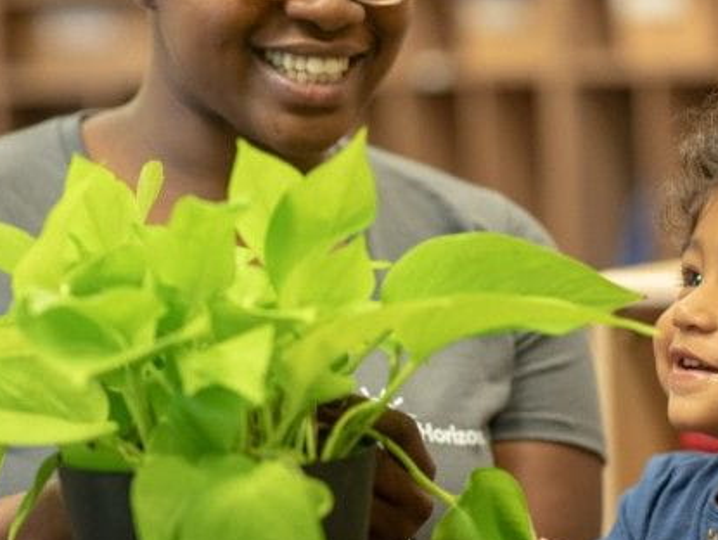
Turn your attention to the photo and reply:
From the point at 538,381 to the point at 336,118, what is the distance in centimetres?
32

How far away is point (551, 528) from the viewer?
1.97 m

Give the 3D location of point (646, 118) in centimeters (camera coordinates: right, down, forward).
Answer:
(80, -42, 616)

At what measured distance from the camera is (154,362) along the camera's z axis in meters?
1.14

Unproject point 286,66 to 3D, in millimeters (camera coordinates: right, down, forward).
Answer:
(-63, -177, 1929)

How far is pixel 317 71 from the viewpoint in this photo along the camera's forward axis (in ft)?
6.33

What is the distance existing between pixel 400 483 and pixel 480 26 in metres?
5.10

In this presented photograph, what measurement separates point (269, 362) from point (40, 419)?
0.12 metres

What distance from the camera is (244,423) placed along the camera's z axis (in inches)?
44.4

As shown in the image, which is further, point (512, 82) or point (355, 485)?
point (512, 82)

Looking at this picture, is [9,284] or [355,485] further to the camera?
[9,284]

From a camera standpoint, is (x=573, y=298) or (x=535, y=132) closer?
(x=573, y=298)

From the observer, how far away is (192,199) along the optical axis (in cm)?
113

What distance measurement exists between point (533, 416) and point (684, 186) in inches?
13.7

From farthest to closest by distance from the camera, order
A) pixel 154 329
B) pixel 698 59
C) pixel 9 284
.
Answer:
pixel 698 59 > pixel 9 284 > pixel 154 329

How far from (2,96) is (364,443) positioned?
5.99 meters

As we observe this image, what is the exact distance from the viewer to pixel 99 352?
3.62ft

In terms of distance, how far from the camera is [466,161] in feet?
21.9

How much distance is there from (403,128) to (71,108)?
4.07 ft

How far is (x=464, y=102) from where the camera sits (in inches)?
258

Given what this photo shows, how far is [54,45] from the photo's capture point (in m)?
7.10

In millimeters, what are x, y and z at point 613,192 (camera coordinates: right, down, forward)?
(732, -222, 6387)

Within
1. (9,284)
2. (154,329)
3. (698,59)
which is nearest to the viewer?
(154,329)
